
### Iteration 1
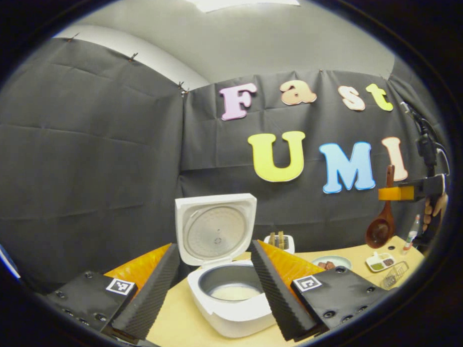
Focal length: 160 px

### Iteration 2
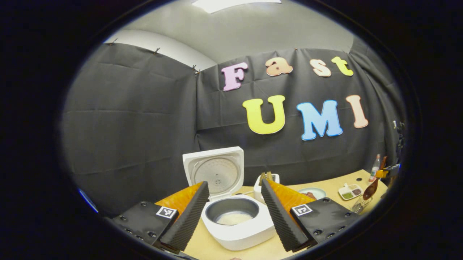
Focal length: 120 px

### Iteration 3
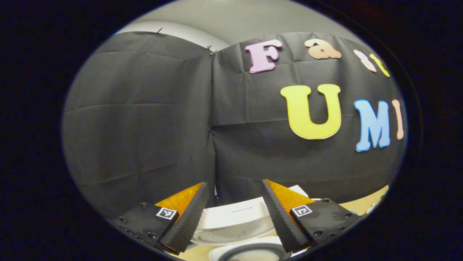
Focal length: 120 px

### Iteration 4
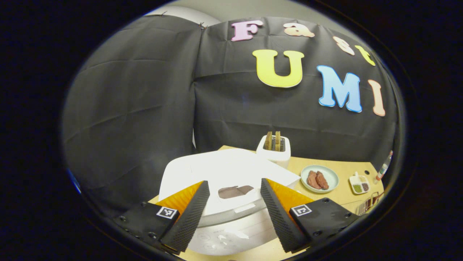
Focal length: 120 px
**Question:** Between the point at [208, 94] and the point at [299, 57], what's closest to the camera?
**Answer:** point at [299, 57]

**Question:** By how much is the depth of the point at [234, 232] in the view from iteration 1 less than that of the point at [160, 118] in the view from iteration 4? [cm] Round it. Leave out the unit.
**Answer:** 23

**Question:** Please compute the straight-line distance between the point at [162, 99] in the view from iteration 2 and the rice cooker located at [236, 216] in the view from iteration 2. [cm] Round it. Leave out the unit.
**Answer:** 113

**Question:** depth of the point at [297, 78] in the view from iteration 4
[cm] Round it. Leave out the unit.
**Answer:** 57

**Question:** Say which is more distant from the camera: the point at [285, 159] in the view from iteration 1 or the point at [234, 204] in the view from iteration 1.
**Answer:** point at [285, 159] in the view from iteration 1

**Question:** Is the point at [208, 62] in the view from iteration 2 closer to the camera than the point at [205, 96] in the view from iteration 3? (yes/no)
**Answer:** no

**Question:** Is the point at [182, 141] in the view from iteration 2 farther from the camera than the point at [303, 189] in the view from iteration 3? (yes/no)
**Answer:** yes

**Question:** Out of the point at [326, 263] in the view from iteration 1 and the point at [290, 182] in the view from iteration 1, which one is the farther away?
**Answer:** point at [290, 182] in the view from iteration 1

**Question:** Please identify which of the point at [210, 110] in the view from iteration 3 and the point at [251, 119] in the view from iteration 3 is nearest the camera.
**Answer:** point at [251, 119] in the view from iteration 3

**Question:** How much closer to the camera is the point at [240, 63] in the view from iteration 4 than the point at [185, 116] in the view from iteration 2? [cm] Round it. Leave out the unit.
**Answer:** 38

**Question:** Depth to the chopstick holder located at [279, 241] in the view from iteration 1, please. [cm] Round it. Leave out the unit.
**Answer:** 56

